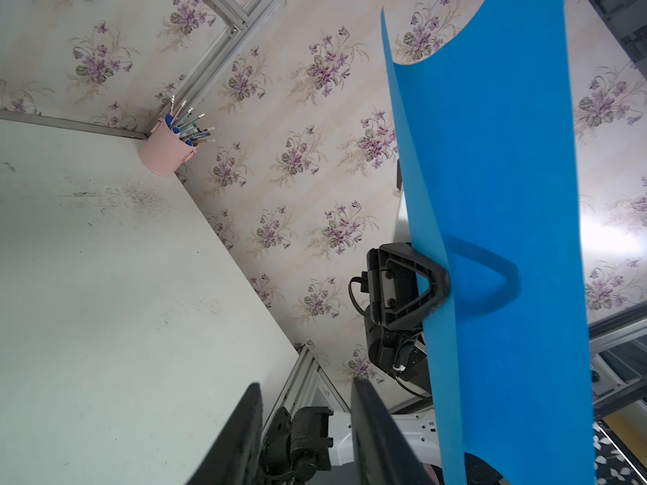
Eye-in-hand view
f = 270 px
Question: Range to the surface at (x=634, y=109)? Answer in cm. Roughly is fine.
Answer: approximately 56 cm

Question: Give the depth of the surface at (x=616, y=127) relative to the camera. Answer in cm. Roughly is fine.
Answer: approximately 57 cm

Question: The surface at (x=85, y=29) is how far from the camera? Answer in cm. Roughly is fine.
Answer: approximately 47 cm

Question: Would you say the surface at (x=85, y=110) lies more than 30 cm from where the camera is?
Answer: yes

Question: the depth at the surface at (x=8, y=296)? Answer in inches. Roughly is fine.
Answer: approximately 13 in

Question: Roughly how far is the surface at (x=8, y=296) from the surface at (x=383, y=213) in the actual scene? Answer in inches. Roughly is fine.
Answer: approximately 27 in

